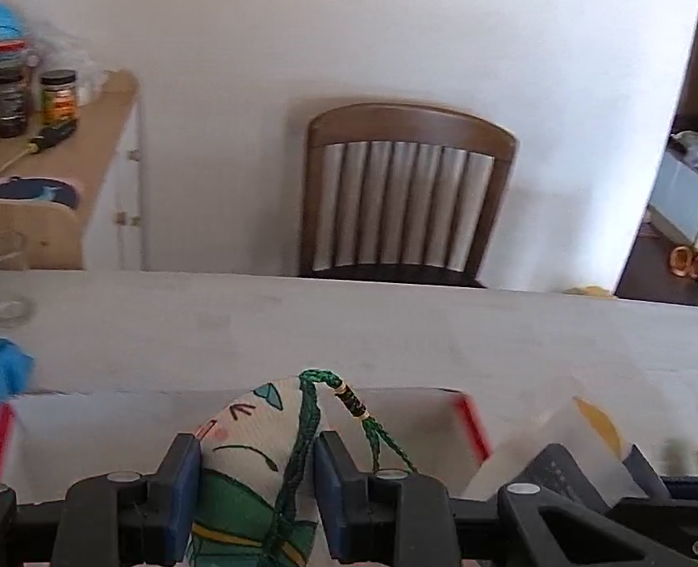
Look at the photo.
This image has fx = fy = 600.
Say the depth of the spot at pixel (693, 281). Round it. 99 inches
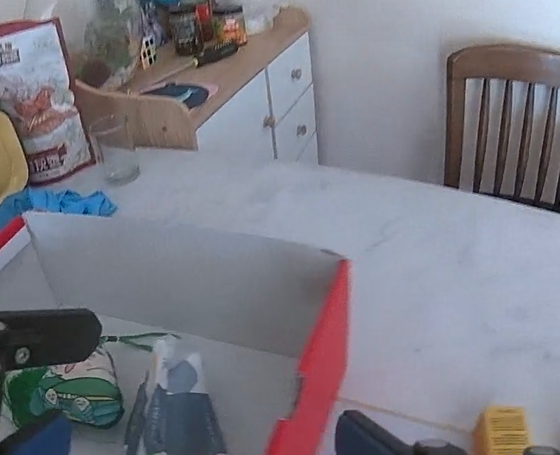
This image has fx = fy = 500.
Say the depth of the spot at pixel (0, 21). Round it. 29 inches
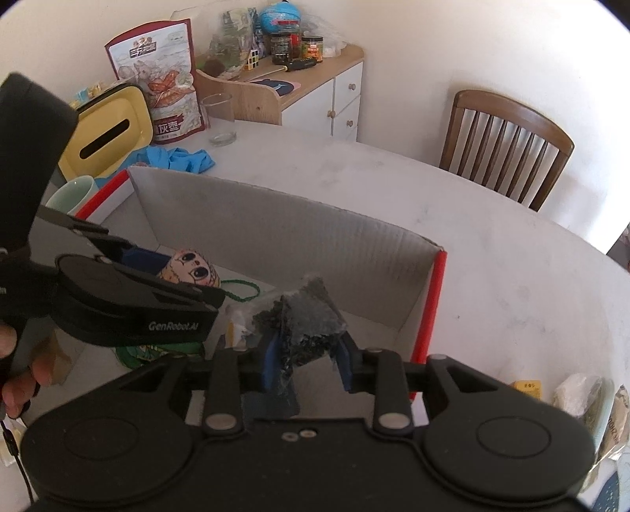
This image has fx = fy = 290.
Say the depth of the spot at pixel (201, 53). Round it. 20 inches
